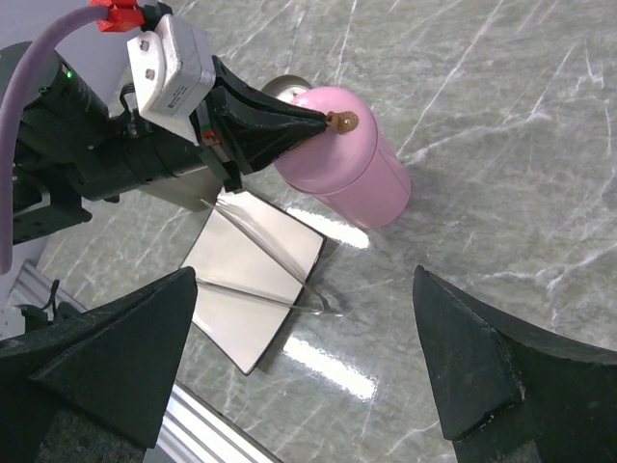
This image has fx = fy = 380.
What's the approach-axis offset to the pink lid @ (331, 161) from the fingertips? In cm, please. 19.8 centimeters
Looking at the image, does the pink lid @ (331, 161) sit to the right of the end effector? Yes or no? yes
